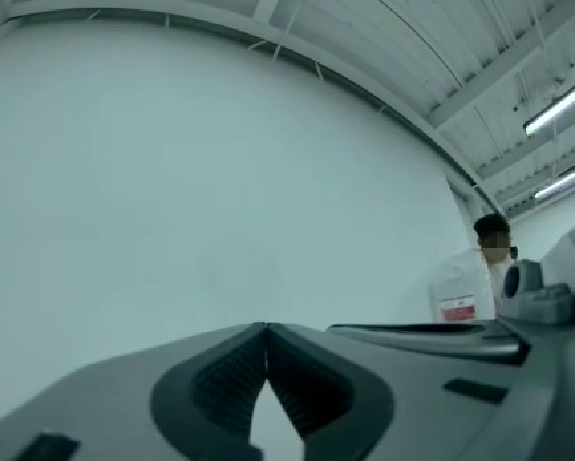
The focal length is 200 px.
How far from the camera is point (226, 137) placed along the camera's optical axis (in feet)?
2.08

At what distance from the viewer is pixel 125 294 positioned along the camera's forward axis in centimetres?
34.9

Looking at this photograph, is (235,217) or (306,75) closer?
(235,217)

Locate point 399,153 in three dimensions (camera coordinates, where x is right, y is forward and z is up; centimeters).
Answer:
(78.0, 126.0, 52.7)

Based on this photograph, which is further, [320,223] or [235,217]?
[320,223]

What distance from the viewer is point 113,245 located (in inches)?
14.43

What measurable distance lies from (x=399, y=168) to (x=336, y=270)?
91.7 centimetres

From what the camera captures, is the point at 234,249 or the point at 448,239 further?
the point at 448,239

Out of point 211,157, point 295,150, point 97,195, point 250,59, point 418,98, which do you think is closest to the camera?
point 97,195

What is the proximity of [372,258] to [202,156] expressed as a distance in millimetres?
693

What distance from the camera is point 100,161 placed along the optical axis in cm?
40.1

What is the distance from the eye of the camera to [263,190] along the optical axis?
0.62 metres

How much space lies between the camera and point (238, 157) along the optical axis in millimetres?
622

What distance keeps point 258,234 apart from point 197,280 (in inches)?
8.17

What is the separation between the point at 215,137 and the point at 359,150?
74.5cm

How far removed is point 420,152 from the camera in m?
1.52

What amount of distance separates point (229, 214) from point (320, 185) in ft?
1.26

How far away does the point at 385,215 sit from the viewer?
880 millimetres

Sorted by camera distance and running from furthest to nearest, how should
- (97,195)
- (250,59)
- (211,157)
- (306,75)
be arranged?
(306,75) → (250,59) → (211,157) → (97,195)

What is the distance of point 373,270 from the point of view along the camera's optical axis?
714 mm

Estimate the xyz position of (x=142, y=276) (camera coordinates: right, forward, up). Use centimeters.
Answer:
(-32.2, 37.9, -10.7)

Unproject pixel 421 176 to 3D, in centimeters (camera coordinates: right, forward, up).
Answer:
(98.1, 130.6, 38.8)

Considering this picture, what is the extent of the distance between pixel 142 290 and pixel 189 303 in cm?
11.0
